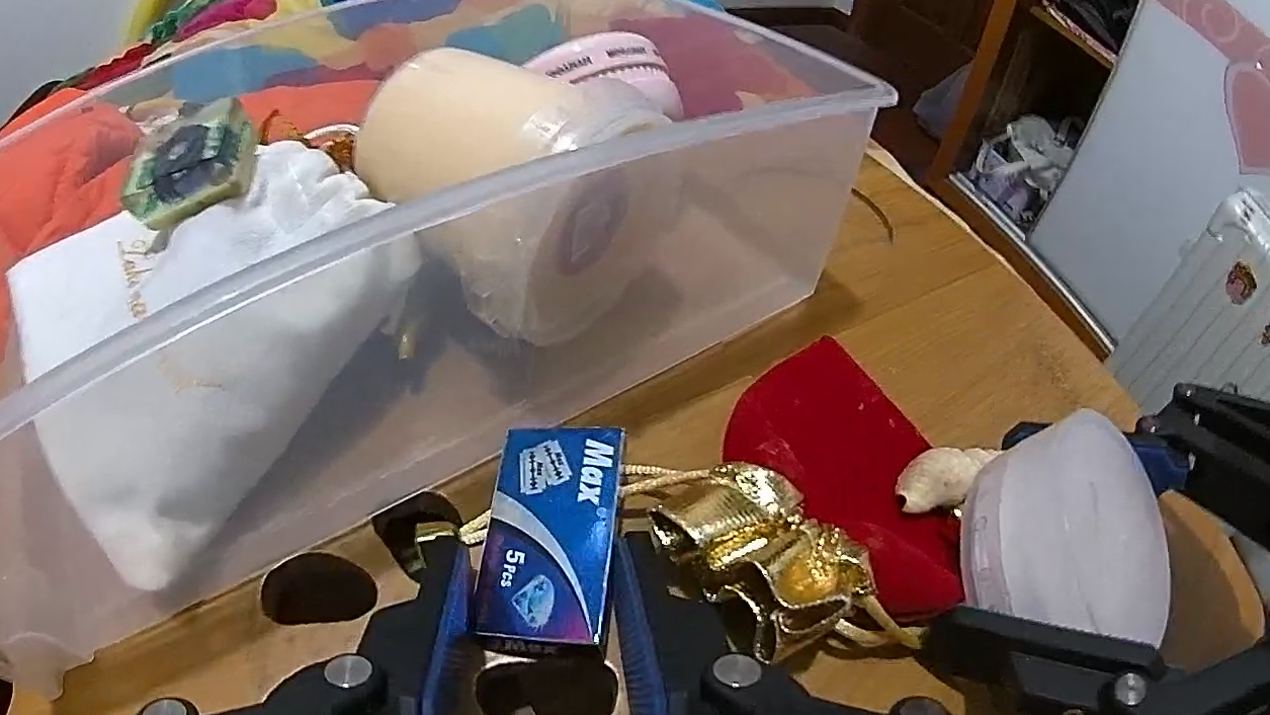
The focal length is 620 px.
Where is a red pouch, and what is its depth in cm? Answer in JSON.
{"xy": [812, 420], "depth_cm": 14.6}
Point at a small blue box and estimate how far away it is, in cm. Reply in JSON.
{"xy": [554, 517], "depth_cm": 12.1}
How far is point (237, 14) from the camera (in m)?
0.56
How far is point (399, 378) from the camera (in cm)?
10.9
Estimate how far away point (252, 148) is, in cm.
14.0
